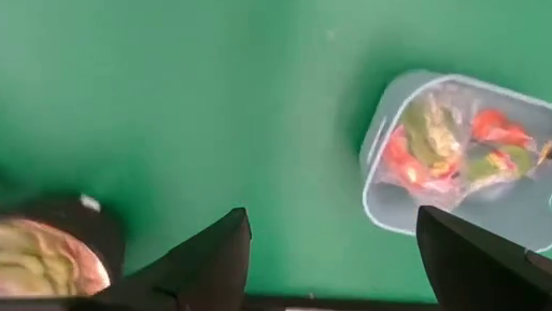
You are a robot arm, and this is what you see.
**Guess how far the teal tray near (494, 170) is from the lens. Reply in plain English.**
Looks like 23.7 centimetres.

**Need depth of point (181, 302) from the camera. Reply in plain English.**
Depth: 5.9 centimetres.

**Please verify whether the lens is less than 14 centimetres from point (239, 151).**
No

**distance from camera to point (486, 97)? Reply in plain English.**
Maybe 23.5 centimetres.

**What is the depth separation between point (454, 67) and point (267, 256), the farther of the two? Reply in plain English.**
Something like 7.3 centimetres.

